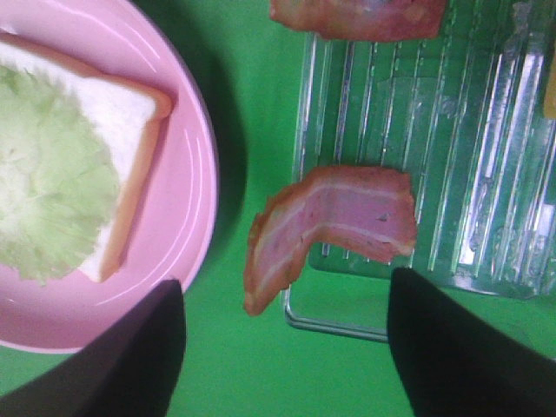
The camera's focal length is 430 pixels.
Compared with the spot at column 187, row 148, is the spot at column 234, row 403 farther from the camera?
Yes
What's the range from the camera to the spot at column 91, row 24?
22.0 cm
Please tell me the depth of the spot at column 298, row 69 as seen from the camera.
21.6 cm
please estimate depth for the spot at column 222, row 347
26.2 cm
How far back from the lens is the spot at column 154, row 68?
21.8 cm
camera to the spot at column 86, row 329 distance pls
24.6 cm
